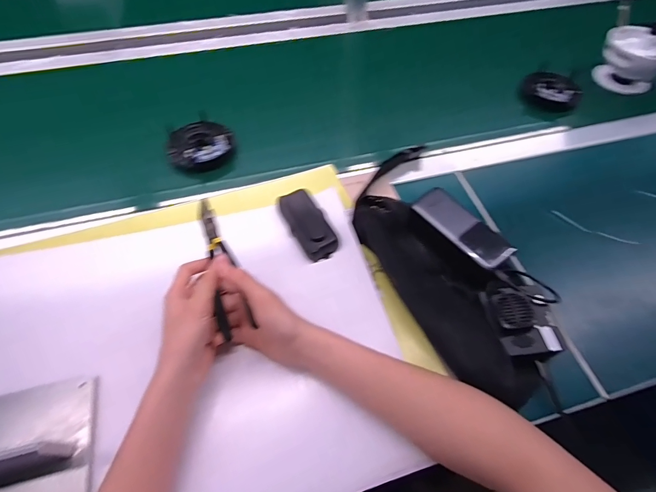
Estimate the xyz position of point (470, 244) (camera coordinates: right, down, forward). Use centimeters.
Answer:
(16.9, -0.2, 43.9)

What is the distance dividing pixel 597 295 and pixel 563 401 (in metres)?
0.151

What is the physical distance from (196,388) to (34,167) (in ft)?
2.167

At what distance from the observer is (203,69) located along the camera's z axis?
2.770ft

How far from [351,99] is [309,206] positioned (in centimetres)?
51.5

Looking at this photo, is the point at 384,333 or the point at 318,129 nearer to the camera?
the point at 384,333

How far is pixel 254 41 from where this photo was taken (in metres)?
0.828

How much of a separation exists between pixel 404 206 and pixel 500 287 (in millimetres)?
156

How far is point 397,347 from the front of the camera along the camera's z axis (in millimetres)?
419

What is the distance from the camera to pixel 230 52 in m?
0.835

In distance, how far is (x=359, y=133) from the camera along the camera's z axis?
37.12 inches

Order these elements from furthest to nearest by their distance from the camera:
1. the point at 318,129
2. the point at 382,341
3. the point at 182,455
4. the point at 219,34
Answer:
the point at 318,129 > the point at 219,34 > the point at 382,341 > the point at 182,455

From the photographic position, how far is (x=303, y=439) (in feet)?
1.235

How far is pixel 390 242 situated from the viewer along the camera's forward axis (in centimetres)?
46.7

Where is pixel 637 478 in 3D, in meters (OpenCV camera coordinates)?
(0.909, 0.682, 1.087)

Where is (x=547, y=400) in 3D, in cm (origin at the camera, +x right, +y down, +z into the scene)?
(23.1, 16.3, 38.9)

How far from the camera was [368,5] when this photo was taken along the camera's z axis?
80.2cm

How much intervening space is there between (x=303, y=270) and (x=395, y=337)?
0.141 m

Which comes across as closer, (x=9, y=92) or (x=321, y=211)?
(x=321, y=211)

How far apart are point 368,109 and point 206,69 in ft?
1.277

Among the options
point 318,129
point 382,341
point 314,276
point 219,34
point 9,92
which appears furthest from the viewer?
point 318,129

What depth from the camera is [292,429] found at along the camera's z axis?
38.0 centimetres
